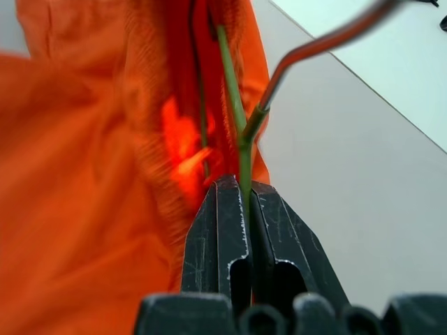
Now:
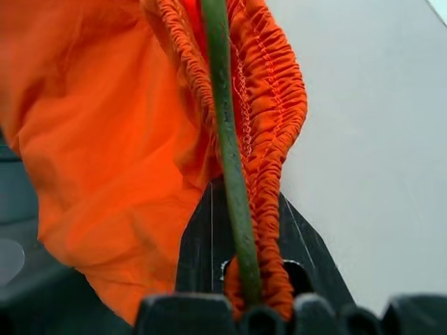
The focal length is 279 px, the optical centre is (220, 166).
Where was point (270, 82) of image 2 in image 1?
moved
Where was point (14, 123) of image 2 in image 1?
out of view
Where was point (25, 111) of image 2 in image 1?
out of view
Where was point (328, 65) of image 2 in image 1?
[343, 194]
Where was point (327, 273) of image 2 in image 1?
on the gripper
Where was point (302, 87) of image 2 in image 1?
moved
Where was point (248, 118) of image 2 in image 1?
moved
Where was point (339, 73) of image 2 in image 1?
[357, 202]
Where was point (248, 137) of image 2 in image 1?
moved
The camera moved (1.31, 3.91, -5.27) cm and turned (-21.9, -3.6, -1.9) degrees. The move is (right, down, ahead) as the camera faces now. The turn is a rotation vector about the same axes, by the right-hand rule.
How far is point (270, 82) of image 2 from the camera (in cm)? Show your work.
Same point in image 1: it moved, so can't triangulate
Depth by eye ≈ 8.9 cm
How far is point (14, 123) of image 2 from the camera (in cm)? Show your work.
Same point in image 1: out of view, so can't triangulate
Depth by eye ≈ 18.5 cm
